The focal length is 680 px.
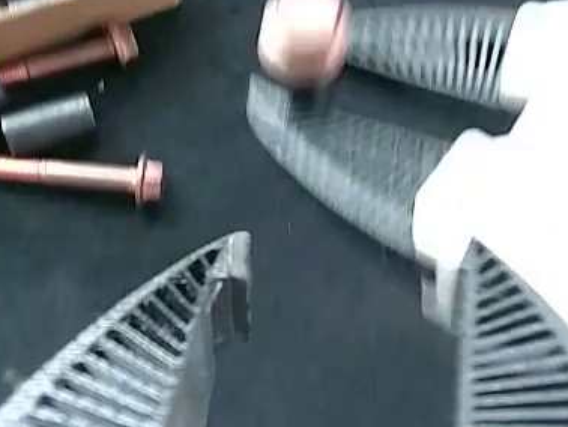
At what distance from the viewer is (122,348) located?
10.3 cm

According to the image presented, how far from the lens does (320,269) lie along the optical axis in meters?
0.31

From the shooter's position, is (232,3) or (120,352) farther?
(232,3)

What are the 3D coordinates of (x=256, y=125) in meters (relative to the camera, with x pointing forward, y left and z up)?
(0.334, 0.014, 0.043)

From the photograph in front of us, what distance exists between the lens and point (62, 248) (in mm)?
299

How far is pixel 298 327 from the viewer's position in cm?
29.4

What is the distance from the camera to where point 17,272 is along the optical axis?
29.3cm

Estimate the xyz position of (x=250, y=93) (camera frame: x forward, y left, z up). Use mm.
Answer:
(342, 17, 61)

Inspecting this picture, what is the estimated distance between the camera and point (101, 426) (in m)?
0.09

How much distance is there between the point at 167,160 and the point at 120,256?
0.168 feet

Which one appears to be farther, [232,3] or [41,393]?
[232,3]

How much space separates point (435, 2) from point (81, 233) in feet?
0.76

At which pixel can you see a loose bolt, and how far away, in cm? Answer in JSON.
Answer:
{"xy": [65, 175], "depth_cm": 30.3}

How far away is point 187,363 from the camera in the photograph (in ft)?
0.34

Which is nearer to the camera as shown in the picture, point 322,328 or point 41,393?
point 41,393

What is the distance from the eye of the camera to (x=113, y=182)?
0.30 metres

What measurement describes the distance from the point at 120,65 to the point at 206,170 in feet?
0.24

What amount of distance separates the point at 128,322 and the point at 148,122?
23.3 centimetres
